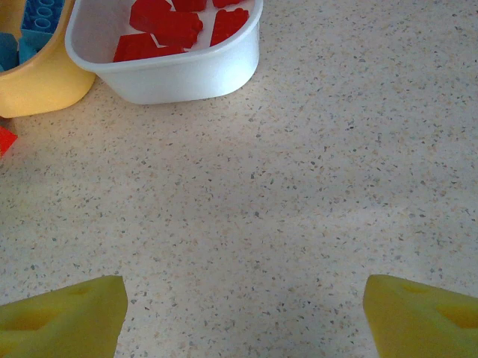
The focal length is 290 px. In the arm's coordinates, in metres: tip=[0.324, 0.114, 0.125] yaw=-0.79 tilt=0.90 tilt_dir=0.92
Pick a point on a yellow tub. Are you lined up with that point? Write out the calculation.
Yellow tub: at (48, 82)
Spot straight below the gripper: (274, 303)
Offset right in the image ~ -0.178 m
Offset up in the image ~ 0.175 m
Image right, in the arm's axes = (cos(yaw), sin(yaw)) = (cos(-0.79), sin(-0.79)) = (0.704, -0.710)
Image up, in the arm's axes = (-sin(yaw), cos(yaw)) = (0.710, 0.704)
Move = offset right * image right + offset up * image up = -0.178 * (0.704, -0.710) + 0.175 * (0.710, 0.704) = (-0.001, 0.250) m
Target = tip + move = (0.324, 0.114) + (-0.001, 0.250) = (0.323, 0.364) m
Length of the move = sqrt((-0.001)**2 + 0.250**2) = 0.250 m
Lined up (within 0.02 m)? 0.250 >= 0.02, so no
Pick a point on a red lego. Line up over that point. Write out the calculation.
Red lego: at (228, 22)
Spot straight below the gripper: (274, 303)
Offset right in the image ~ -0.027 m
Offset up in the image ~ 0.239 m
Image right, in the arm's axes = (cos(yaw), sin(yaw)) = (cos(-0.79), sin(-0.79)) = (0.704, -0.710)
Image up, in the arm's axes = (-sin(yaw), cos(yaw)) = (0.710, 0.704)
Move = offset right * image right + offset up * image up = -0.027 * (0.704, -0.710) + 0.239 * (0.710, 0.704) = (0.151, 0.187) m
Target = tip + move = (0.324, 0.114) + (0.151, 0.187) = (0.475, 0.301) m
Length of the move = sqrt(0.151**2 + 0.187**2) = 0.240 m
Already lined up (within 0.02 m)? 0.240 >= 0.02, so no
